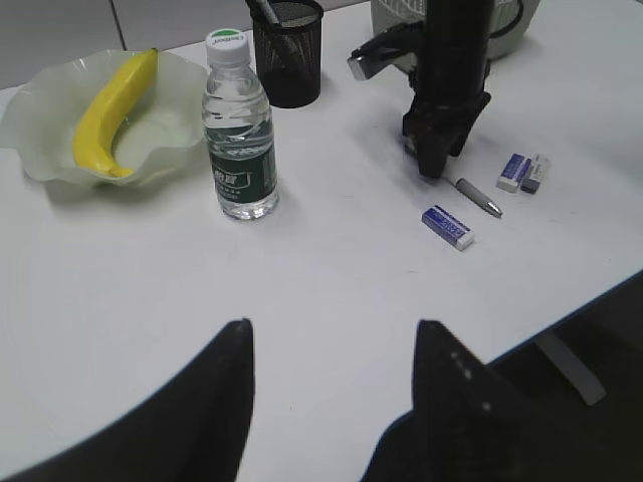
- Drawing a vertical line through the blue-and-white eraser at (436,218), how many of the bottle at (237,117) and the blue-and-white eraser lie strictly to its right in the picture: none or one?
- None
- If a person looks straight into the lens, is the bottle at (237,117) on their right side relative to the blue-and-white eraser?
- Yes
